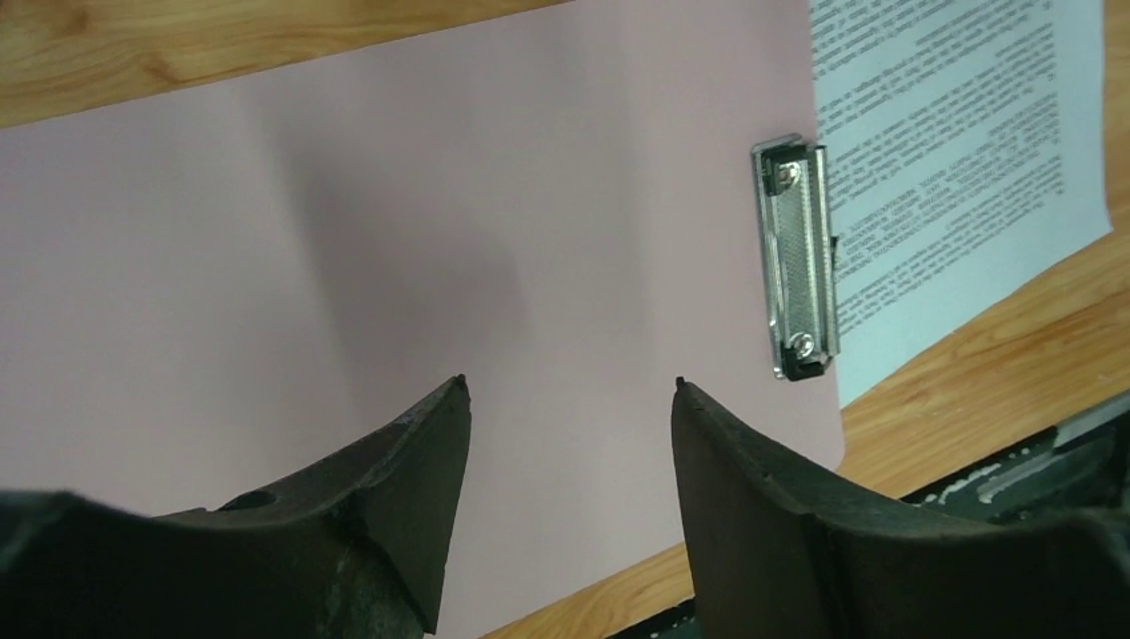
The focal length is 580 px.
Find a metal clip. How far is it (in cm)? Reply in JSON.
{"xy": [798, 242], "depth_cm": 22.4}
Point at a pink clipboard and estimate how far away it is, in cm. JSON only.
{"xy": [335, 229], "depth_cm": 17.4}
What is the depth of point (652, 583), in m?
0.261
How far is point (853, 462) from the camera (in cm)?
28.2
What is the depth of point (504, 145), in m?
0.183
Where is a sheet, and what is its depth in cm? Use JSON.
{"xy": [958, 80], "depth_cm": 23.5}
